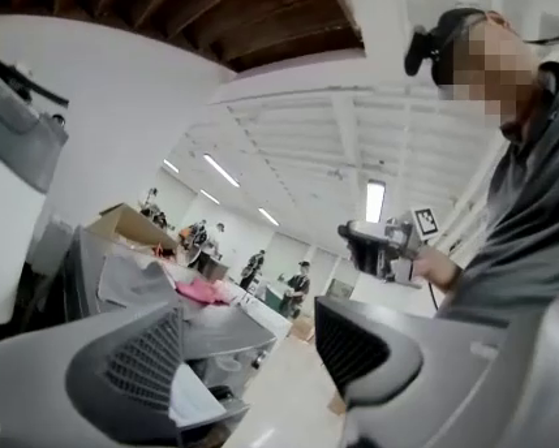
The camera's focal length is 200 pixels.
**The point at <236, 99> is less than 1 meter from camera, true?**
No

**Between the point at <409, 267> and the point at <209, 33>, what's the distance? A rough figure will do.**
About 1.7 meters

**what depth is the point at <209, 33> at
A rough figure will do.**
About 1.0 meters

**whether the point at <300, 328> is farther from the viewer than the point at <232, 93>**
Yes

**Say how far the point at <232, 93> is from the point at <300, 328>. A rough figure will do.**
About 5.0 meters

**What's the distance to the point at <276, 104> from the camera position? A rough figure will do.**
About 2.0 meters

**With the point at <409, 267> as zero, what's the depth of the point at <119, 74>? A rough figure will do.**
About 0.5 meters

